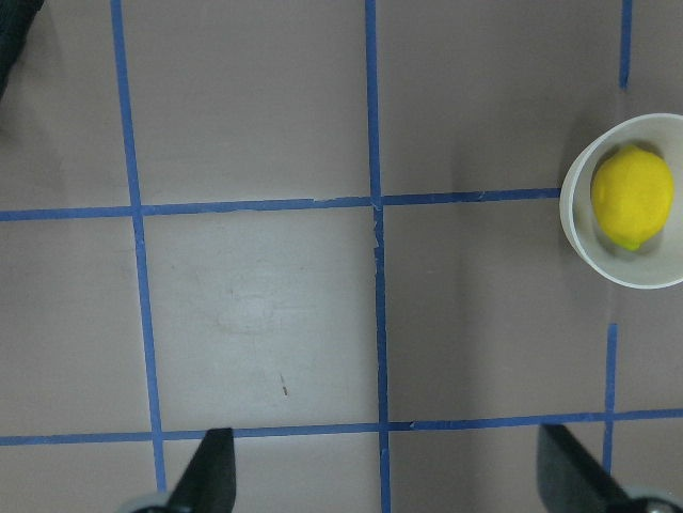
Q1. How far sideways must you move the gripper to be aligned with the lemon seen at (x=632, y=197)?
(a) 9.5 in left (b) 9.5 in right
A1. b

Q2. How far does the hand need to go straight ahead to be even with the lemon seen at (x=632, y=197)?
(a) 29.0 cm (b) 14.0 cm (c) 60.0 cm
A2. a

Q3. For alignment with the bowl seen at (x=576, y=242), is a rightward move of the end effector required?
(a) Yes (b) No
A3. a

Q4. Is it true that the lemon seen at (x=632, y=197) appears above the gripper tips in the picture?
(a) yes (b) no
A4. a

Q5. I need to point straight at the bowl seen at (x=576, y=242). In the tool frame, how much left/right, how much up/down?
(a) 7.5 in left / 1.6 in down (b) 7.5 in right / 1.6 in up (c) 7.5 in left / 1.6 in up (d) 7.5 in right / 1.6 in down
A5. b

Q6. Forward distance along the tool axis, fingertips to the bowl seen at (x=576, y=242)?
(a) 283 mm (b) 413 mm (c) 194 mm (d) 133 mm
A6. a

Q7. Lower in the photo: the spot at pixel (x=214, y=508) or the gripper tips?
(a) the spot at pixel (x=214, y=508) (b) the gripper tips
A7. a

